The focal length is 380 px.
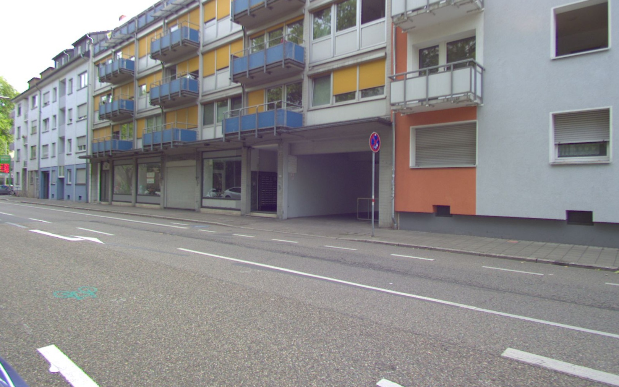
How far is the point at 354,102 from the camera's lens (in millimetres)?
14380

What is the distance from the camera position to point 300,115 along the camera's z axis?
15875 millimetres

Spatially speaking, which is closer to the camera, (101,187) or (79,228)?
(79,228)

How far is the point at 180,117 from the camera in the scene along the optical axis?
895 inches

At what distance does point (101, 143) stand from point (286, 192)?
56.4ft

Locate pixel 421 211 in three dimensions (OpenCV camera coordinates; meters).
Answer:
(3.63, 0.57, 12.47)

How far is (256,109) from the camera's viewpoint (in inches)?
624

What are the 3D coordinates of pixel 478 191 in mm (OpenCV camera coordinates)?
(5003, -70, 11331)

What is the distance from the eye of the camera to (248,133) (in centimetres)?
1638

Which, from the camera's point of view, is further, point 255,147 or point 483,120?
point 255,147

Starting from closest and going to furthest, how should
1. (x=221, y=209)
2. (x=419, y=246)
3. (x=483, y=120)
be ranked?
(x=419, y=246)
(x=483, y=120)
(x=221, y=209)

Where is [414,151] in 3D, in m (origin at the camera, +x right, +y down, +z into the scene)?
(3.54, -1.36, 12.83)

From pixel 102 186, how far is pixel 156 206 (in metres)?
8.76

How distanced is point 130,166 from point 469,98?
25.3m

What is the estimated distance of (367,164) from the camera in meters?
22.3

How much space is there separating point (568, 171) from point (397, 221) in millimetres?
5126

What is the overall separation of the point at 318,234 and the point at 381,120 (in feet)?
14.0

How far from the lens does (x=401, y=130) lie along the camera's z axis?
12914 mm

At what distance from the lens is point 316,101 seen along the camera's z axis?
16.0 metres

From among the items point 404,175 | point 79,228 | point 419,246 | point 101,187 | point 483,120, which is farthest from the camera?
point 101,187

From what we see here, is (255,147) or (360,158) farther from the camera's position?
(360,158)

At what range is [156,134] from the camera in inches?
849

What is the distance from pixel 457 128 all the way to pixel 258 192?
10323mm
